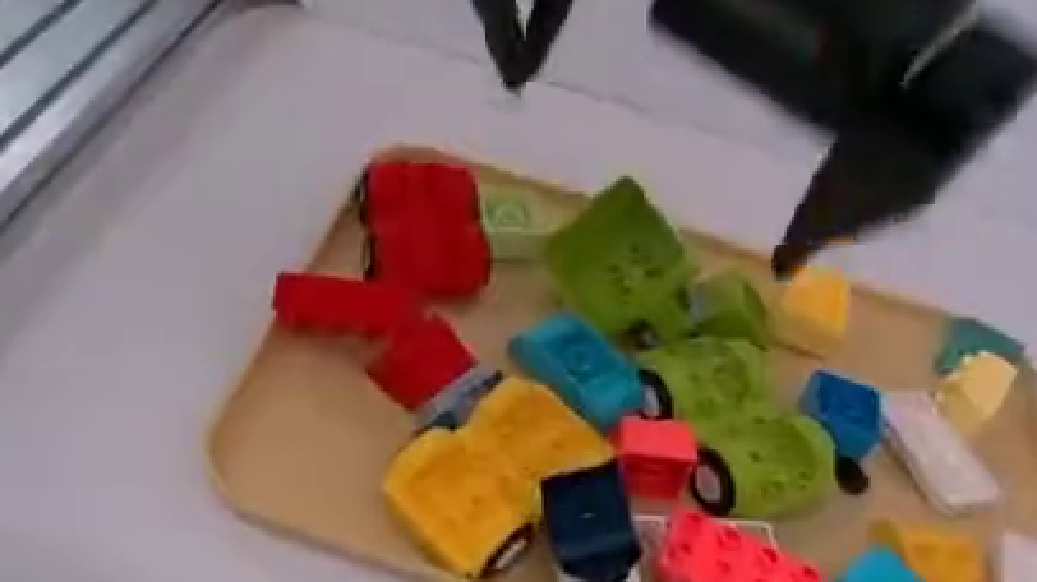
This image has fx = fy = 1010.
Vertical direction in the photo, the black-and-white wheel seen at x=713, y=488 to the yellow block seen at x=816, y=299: up.
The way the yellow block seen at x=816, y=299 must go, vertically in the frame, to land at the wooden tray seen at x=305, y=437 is down.
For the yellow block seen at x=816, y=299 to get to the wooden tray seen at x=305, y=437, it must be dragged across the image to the left.
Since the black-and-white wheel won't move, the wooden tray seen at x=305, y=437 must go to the right in the image to meet it.
